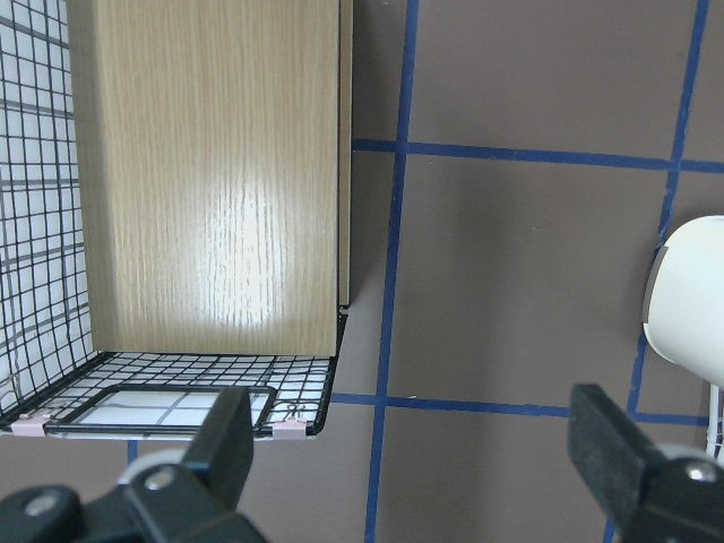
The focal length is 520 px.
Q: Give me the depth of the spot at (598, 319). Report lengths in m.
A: Approx. 0.481m
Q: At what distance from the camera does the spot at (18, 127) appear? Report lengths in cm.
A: Approx. 37.3cm
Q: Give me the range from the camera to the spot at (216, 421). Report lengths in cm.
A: Approx. 13.0cm
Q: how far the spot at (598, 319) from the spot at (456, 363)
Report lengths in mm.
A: Approx. 137mm
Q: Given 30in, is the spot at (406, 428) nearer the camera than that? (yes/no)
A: Yes
